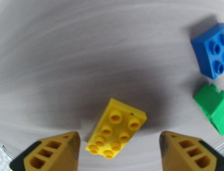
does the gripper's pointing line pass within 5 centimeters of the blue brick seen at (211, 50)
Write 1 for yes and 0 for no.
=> 0
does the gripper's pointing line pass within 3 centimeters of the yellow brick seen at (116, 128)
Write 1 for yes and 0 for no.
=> 1
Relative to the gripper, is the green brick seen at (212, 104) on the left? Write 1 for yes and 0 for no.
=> 0
